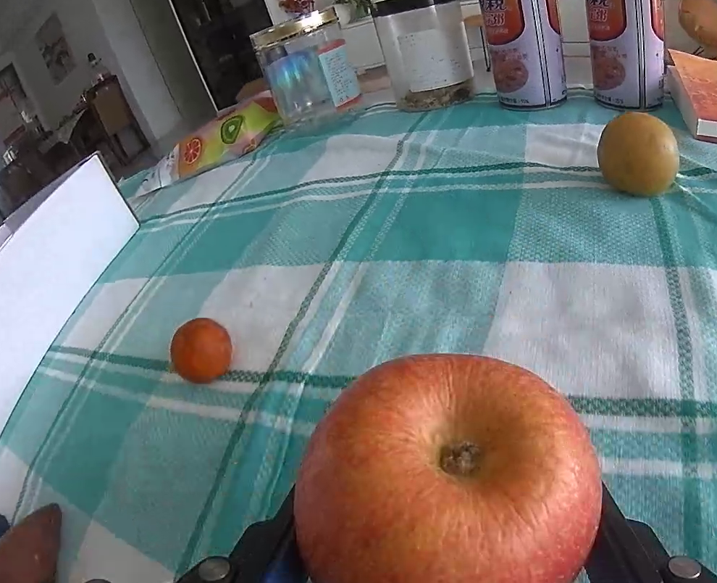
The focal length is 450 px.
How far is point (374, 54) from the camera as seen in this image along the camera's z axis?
2576 millimetres

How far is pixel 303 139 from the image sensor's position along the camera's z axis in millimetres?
439

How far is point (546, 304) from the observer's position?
176mm

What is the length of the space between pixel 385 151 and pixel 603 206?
0.182 m

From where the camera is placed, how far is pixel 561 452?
67mm

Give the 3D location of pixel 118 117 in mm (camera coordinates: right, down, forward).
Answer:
(-2356, -1726, 3622)

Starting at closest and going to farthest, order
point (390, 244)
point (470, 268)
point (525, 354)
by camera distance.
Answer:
point (525, 354), point (470, 268), point (390, 244)

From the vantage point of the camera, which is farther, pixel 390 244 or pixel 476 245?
pixel 390 244

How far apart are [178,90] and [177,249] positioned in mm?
4578

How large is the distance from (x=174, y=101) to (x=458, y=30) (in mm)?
4598

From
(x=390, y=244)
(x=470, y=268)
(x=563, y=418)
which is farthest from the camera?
(x=390, y=244)

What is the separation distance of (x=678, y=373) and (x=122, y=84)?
15.302 feet

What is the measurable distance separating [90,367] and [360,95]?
0.359 meters

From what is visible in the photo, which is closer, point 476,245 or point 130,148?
point 476,245

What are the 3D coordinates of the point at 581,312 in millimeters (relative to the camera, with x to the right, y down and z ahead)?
(90, 7, 165)

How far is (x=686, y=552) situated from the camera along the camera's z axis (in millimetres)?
86

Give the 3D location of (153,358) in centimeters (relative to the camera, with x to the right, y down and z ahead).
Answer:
(-12.7, 3.6, 25.2)

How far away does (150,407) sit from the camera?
0.219 m

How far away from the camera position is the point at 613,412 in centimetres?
12.9

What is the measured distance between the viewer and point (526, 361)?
0.157 meters

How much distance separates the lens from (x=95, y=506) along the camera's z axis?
0.183 meters

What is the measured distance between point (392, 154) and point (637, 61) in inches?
8.38

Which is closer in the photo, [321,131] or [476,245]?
[476,245]
